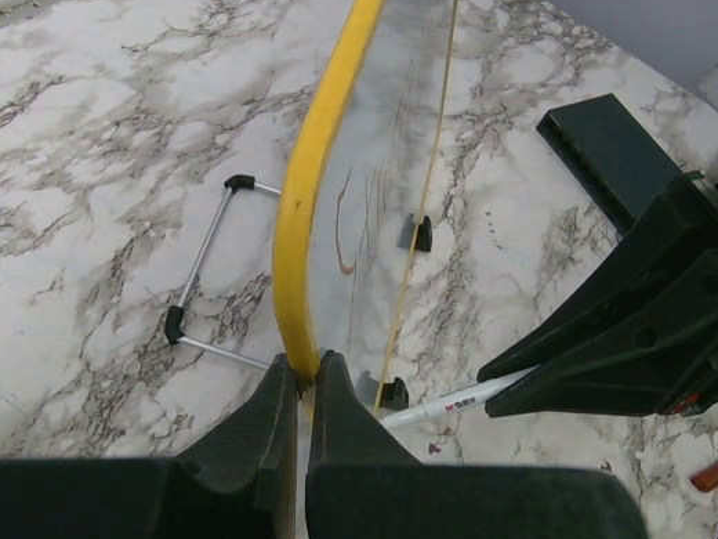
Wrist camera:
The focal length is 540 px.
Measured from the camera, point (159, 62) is 0.49 metres away.
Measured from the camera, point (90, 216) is 0.39 metres away.
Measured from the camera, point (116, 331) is 0.35 metres away.
